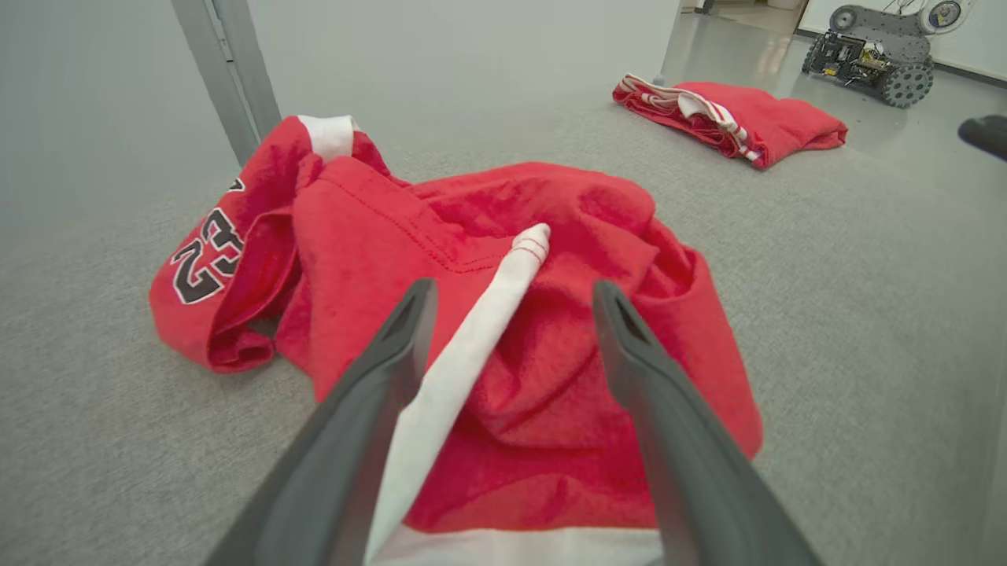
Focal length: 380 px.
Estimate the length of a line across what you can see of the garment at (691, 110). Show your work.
Physical size ≈ 24.1 cm
Endpoints: (613, 90), (831, 148)
Size in pixels = √((831 - 613)² + (148 - 90)²) = 226 px
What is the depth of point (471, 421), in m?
0.122
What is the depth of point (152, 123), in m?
0.466
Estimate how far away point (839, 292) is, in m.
0.229
